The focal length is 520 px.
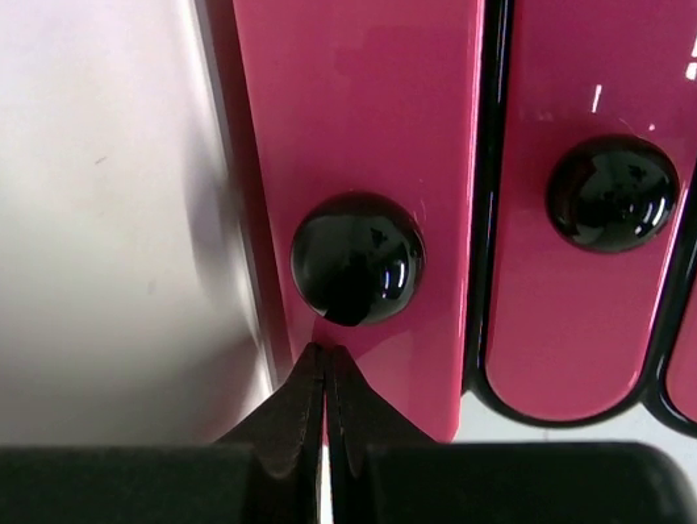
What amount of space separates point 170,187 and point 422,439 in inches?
2.61

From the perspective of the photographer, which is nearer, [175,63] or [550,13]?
[175,63]

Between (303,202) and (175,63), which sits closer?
(175,63)

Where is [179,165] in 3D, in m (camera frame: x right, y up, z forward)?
(-0.034, 0.019, 0.104)

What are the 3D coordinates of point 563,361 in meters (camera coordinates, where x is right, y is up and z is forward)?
(0.071, -0.033, 0.172)

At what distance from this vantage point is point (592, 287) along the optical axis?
15.8 cm

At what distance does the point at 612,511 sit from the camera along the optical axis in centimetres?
3.2

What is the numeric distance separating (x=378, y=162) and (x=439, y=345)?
0.171 ft

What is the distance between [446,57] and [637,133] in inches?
2.51

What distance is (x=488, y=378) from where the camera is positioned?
0.182m

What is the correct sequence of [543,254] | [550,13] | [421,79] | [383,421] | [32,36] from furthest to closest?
[543,254] > [550,13] > [421,79] > [383,421] > [32,36]

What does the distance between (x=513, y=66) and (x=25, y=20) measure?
0.110 meters

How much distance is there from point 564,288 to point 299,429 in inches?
4.25

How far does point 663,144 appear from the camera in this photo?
136 mm

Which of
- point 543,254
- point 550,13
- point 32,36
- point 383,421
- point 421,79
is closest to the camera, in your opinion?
point 32,36

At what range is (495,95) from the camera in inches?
5.50

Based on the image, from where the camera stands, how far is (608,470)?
33 mm

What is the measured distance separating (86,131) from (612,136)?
11.9cm

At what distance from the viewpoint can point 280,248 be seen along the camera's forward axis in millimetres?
129

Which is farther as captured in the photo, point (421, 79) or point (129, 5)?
point (421, 79)

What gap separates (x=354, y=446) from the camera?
76 mm

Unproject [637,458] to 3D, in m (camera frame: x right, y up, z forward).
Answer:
(0.019, -0.013, 0.034)

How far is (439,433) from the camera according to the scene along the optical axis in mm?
152
